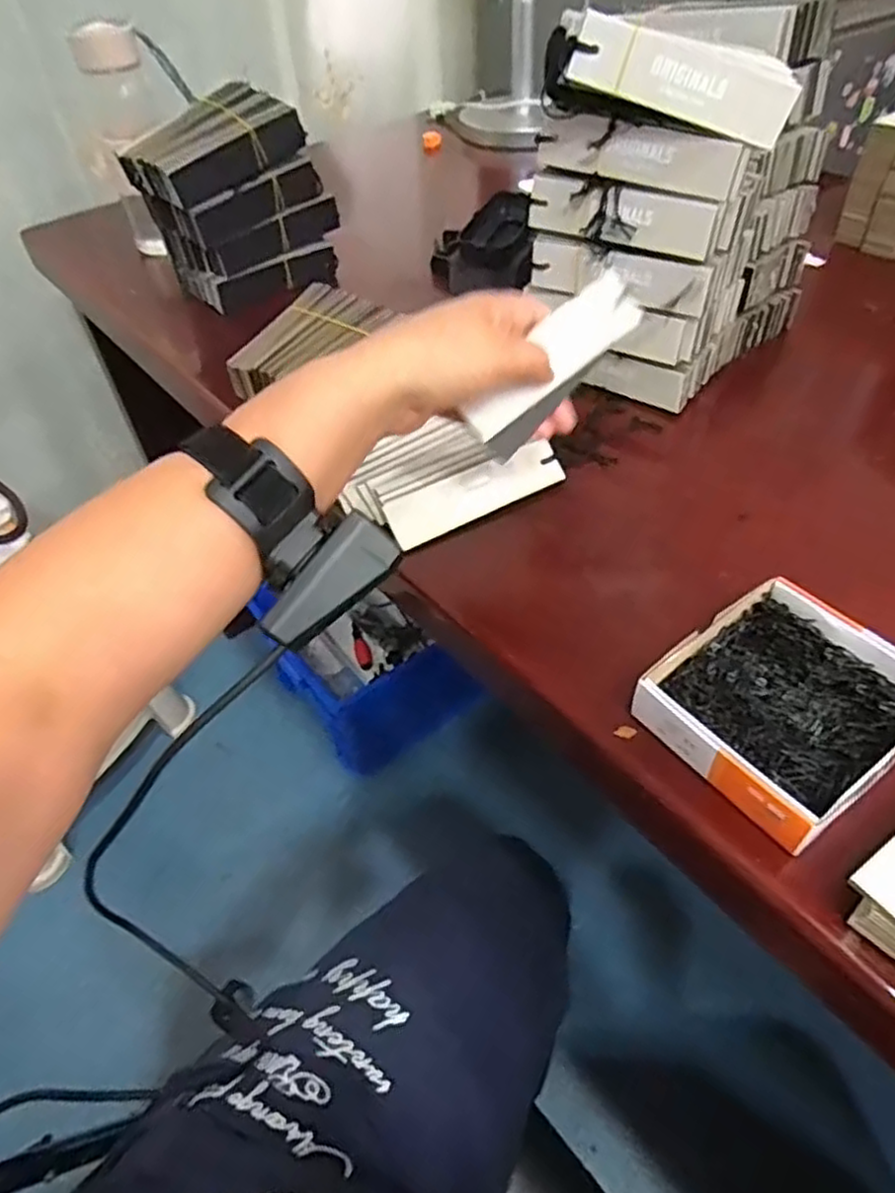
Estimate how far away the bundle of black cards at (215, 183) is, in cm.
67.1
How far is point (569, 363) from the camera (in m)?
0.397
